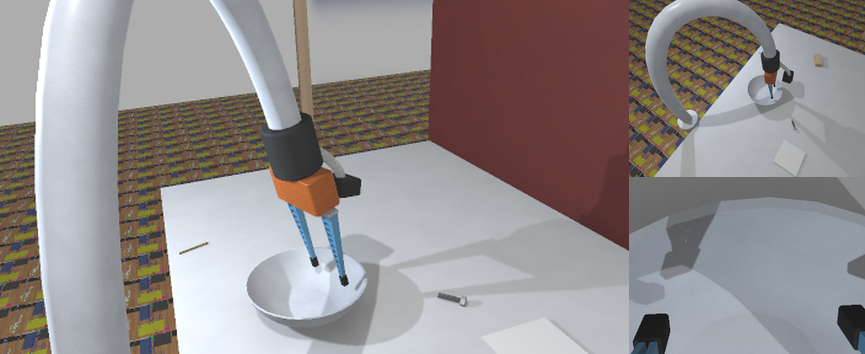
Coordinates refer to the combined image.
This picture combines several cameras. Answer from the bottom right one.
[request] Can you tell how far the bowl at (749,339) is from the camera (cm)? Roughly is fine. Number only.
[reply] 15
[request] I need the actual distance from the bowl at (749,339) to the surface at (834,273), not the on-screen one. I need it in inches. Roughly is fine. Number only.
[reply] 2
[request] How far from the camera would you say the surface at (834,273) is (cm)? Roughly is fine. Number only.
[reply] 13
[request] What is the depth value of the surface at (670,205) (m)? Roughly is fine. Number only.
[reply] 0.14
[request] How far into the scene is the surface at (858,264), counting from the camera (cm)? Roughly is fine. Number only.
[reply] 12
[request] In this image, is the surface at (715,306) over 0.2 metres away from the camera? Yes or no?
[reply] No.
